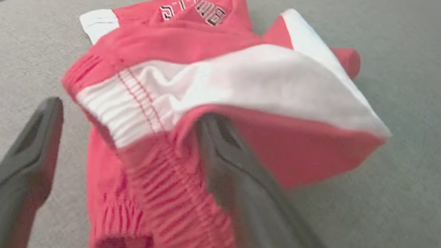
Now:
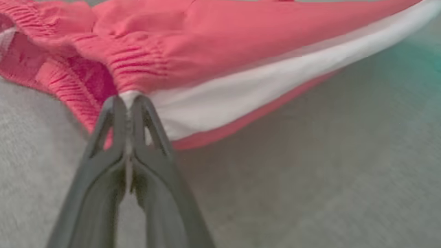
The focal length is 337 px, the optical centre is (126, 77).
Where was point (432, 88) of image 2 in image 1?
hidden
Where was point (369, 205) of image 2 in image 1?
hidden
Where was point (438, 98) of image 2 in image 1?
hidden
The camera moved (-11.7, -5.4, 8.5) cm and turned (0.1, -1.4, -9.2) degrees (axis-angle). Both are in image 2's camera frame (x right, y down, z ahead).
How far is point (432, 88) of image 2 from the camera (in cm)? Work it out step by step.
Match in image 1: hidden, so can't triangulate
Depth ≈ 24.6 cm
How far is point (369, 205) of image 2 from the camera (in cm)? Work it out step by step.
Match in image 1: hidden, so can't triangulate
Depth ≈ 16.5 cm
